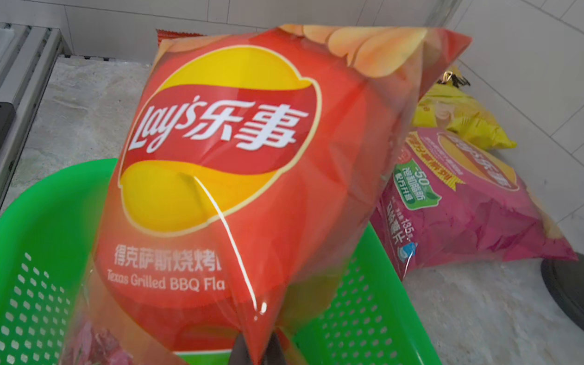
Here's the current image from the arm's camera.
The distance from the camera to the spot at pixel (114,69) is 0.47 m.
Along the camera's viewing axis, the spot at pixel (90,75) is 0.45 m out.
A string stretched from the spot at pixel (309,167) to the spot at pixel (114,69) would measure 0.52 m.
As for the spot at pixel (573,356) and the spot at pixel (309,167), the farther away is the spot at pixel (573,356).
